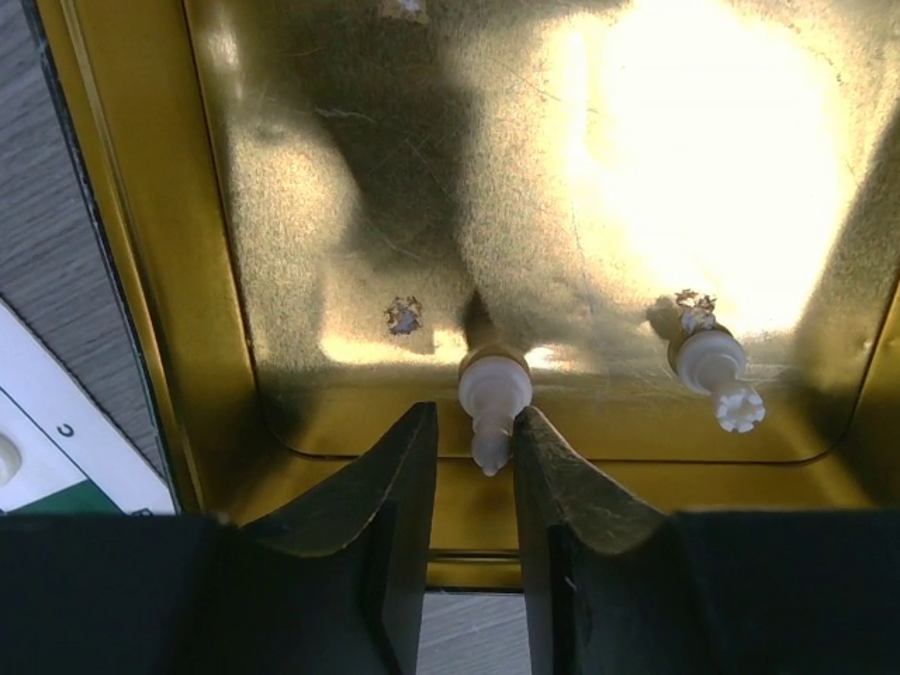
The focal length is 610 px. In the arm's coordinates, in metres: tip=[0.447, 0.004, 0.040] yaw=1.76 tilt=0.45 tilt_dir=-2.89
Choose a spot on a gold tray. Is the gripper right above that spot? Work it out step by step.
Gold tray: at (537, 162)
Going straight down, the gripper lands at: (471, 418)
Offset right in the image ≈ 0.015 m
Offset up in the image ≈ 0.058 m
Image right, in the arm's axes = (cos(yaw), sin(yaw)) = (cos(1.76), sin(1.76)) = (-0.188, 0.982)
Image up, in the arm's axes = (-sin(yaw), cos(yaw)) = (-0.982, -0.188)
Move = offset right * image right + offset up * image up = 0.015 * (-0.188, 0.982) + 0.058 * (-0.982, -0.188) = (-0.060, 0.004) m
Goal = tip + move = (0.447, 0.004) + (-0.060, 0.004) = (0.387, 0.008) m
Length of the move = sqrt((-0.060)^2 + 0.004^2) = 0.060 m
Lined up (within 0.02 m)? 0.060 >= 0.02, so no
